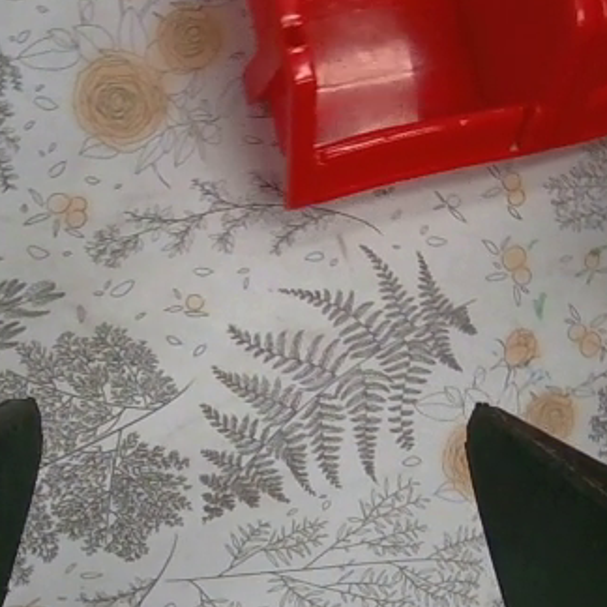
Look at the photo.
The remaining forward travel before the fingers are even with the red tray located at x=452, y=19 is 24.6 cm.
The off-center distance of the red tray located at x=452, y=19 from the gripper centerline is 8.9 cm right.
